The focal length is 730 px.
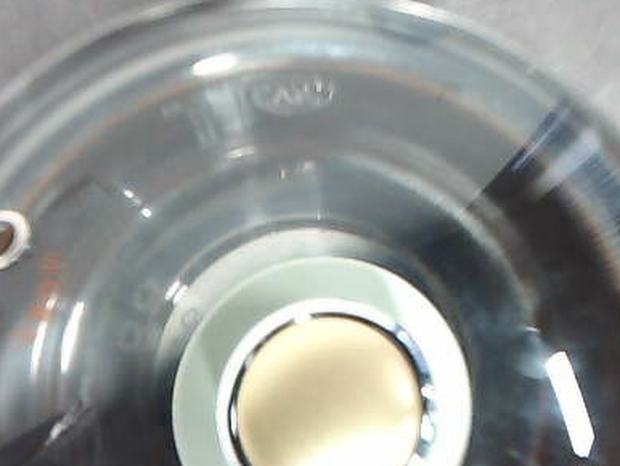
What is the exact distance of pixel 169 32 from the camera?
0.218 meters

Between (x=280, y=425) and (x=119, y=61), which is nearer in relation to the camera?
(x=280, y=425)

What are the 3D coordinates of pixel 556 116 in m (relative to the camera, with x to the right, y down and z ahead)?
(0.078, -0.037, 0.226)

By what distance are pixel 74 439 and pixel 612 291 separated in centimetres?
18.7

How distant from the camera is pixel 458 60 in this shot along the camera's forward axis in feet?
0.744

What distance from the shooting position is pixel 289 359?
0.153m

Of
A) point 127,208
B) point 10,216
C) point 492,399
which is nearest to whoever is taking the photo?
point 10,216

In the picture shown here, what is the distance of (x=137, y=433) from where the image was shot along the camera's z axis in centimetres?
11.6

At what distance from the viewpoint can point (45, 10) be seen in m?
0.369

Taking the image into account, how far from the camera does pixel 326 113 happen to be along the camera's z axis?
9.72 inches

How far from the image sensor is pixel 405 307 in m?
0.173

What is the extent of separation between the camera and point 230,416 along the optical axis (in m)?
0.151

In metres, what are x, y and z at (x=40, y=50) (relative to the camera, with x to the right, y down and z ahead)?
(-0.128, -0.087, 0.365)

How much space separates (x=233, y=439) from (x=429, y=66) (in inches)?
5.35

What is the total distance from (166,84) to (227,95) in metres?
0.019

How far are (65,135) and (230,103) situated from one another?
0.050 meters

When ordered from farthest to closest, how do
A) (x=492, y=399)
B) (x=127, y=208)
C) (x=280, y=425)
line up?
(x=492, y=399) > (x=127, y=208) > (x=280, y=425)

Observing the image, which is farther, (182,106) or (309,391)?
(182,106)

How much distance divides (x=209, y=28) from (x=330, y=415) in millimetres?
125

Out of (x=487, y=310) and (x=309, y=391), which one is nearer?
(x=309, y=391)

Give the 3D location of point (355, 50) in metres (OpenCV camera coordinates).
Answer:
(0.015, -0.058, 0.233)

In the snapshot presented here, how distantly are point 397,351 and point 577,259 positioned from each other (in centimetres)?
12.3

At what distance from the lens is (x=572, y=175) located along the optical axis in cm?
23.4
